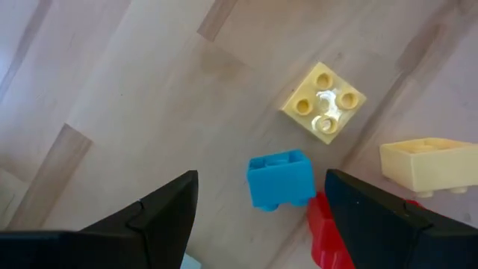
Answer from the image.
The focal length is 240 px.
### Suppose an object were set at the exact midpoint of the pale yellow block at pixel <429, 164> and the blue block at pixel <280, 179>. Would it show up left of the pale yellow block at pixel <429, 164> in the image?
Yes.

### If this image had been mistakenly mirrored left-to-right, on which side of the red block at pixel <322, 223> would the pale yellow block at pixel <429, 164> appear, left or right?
Left.

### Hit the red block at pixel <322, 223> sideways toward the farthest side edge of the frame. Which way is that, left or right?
Left.

